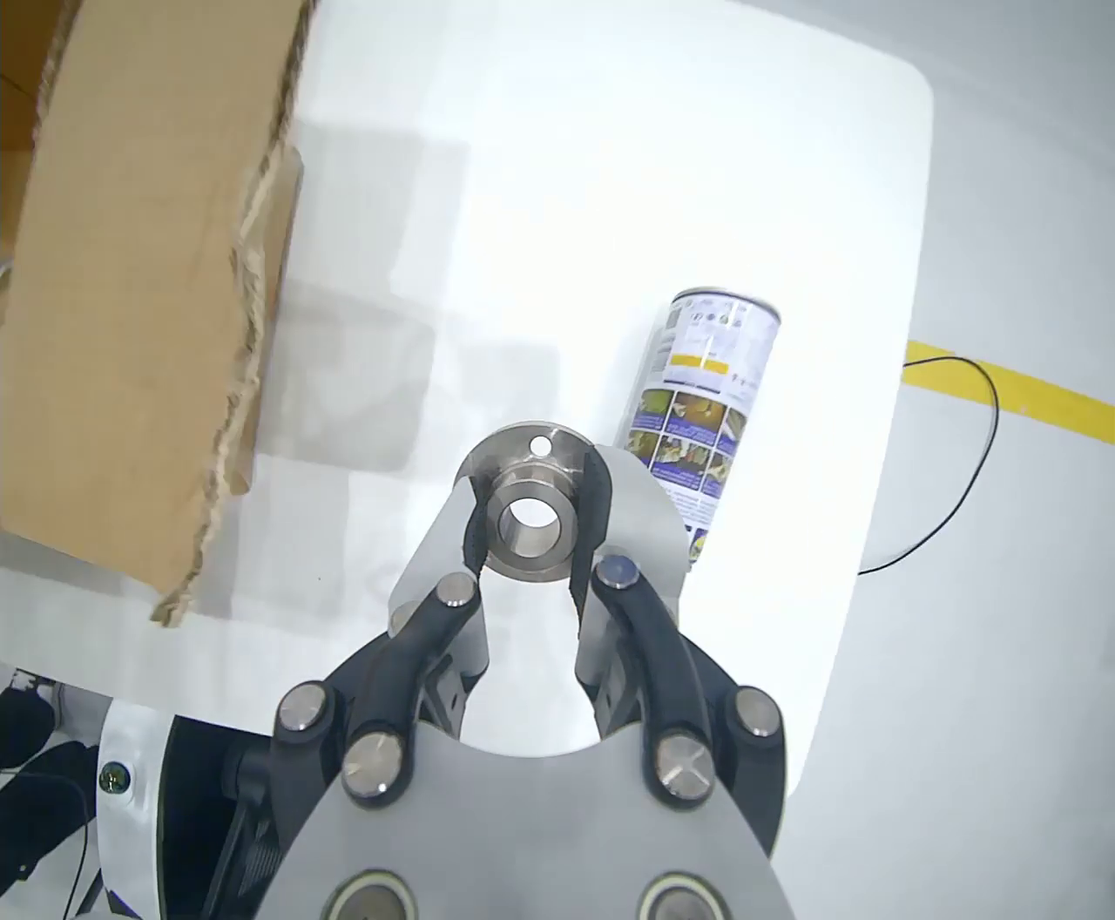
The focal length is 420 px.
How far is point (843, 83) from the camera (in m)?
0.298
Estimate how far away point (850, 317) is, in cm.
30.3
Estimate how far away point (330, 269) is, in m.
0.287
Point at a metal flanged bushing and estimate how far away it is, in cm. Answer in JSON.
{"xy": [532, 461], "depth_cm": 12.7}
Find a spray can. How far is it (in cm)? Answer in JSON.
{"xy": [702, 382], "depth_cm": 23.7}
